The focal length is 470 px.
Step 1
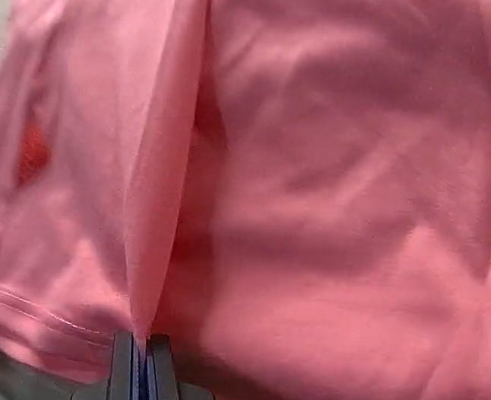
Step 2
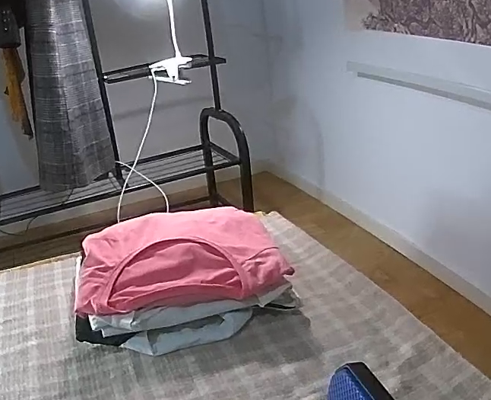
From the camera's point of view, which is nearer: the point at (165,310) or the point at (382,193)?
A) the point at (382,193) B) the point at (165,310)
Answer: B
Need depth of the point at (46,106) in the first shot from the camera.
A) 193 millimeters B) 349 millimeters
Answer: A
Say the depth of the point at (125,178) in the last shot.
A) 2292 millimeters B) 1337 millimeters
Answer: B
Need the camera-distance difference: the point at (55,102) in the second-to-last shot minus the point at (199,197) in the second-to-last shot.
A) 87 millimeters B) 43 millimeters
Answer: B
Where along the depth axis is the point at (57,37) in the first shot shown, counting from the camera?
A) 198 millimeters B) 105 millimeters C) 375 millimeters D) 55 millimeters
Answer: A
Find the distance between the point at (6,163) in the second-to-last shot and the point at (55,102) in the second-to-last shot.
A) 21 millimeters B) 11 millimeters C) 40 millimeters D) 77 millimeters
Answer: C
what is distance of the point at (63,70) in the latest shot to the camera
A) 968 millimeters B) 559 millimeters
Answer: A
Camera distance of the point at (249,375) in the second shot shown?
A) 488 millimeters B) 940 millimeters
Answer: A
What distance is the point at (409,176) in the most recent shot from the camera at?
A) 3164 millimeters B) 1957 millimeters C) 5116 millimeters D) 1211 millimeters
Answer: D
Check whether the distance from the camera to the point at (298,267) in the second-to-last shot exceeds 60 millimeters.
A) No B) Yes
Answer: B
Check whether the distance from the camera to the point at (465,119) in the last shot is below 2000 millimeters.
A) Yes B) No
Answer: A
